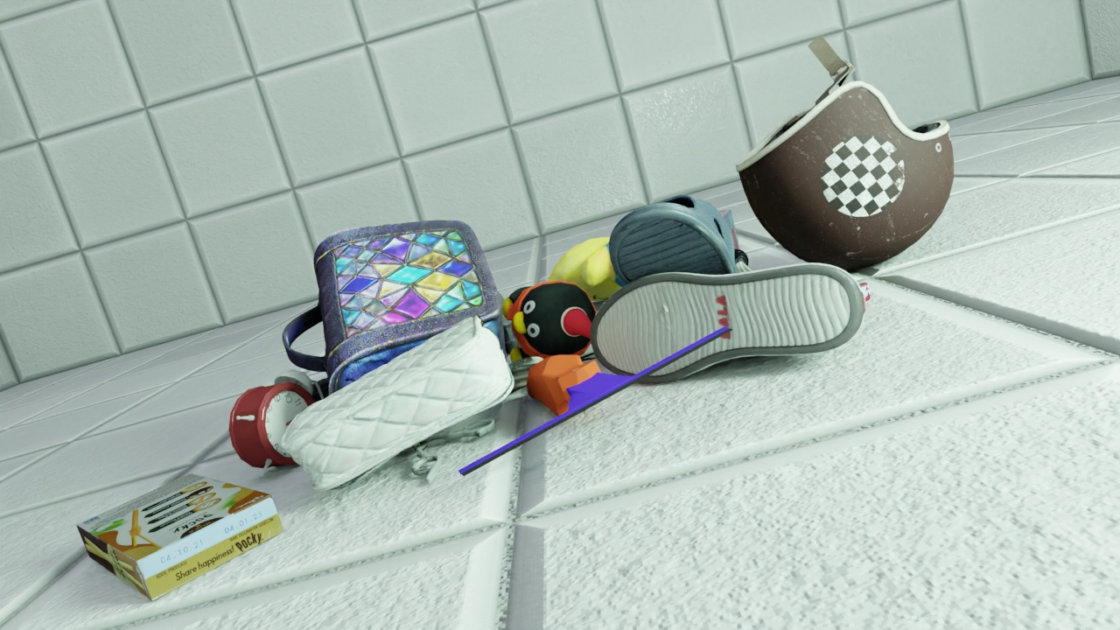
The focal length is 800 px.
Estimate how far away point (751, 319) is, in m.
0.69
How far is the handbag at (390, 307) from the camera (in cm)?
84.7
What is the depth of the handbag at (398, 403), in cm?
69.9
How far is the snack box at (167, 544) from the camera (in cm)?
65.8
